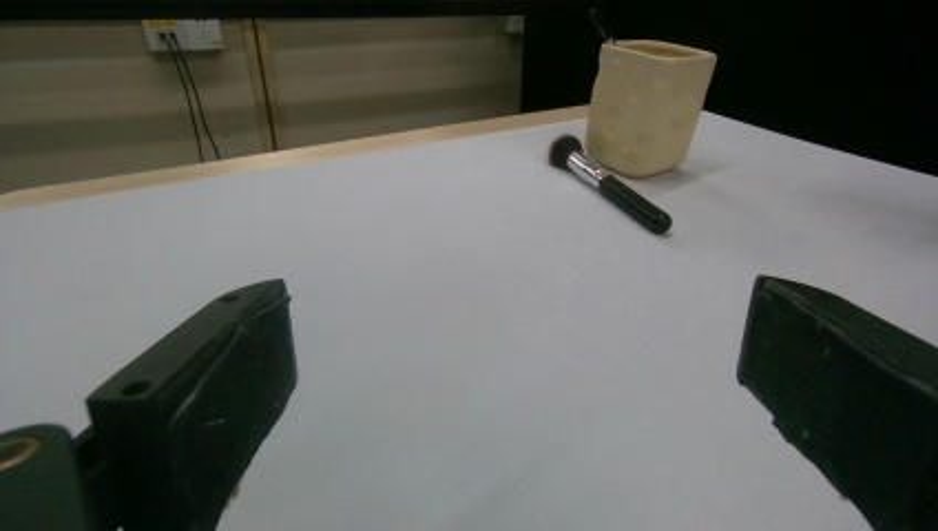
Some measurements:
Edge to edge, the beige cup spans 9.8 centimetres.
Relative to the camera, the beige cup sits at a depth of 40.2 centimetres.
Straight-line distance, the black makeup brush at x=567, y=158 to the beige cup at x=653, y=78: 9.9 centimetres.
